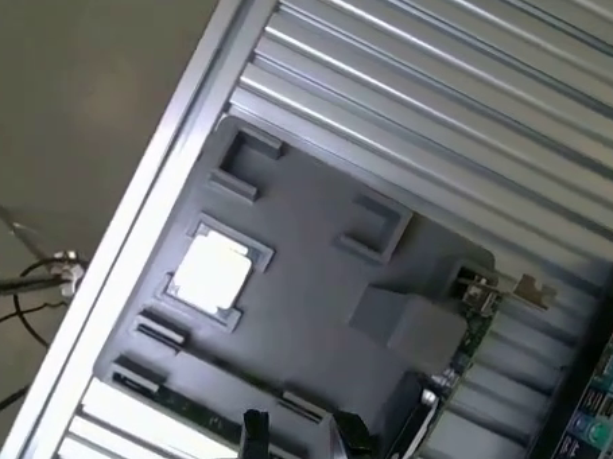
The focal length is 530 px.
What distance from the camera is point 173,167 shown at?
1.230 feet

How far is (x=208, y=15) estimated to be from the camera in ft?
4.09

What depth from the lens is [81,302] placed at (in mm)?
361

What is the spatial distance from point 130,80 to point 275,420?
105.9cm

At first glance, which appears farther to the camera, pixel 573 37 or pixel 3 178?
pixel 3 178

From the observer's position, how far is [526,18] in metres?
0.40

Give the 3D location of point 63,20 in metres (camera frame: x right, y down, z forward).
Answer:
(-0.565, -0.487, 1.221)

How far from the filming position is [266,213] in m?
0.37

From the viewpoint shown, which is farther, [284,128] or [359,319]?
[284,128]

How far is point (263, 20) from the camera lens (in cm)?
38.6

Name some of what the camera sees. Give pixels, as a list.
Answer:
- ram [470, 339]

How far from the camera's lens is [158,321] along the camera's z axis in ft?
1.16

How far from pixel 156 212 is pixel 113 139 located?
92.2 cm

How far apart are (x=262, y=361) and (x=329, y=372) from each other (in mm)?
47

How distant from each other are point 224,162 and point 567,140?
0.25 metres

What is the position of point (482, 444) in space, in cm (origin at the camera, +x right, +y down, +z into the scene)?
(12.7, 15.6, 38.1)

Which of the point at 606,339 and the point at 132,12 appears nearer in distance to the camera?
the point at 606,339

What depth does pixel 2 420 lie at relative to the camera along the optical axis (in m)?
1.12
